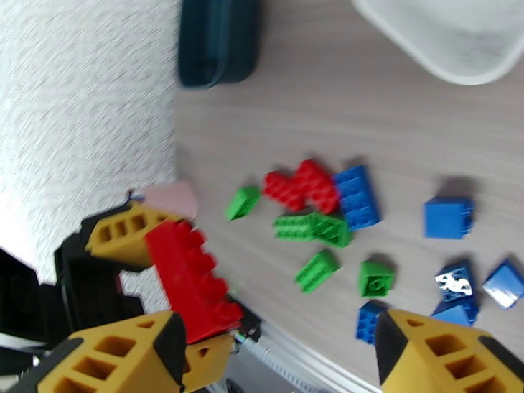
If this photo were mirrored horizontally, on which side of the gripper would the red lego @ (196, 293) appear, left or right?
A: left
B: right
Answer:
B
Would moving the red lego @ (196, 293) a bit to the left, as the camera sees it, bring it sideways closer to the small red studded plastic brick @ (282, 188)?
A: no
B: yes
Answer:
A
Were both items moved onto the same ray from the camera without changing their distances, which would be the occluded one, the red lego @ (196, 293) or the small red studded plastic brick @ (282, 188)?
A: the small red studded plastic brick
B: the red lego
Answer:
A
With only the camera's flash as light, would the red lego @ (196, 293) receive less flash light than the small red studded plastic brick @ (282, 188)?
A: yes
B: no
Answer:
B
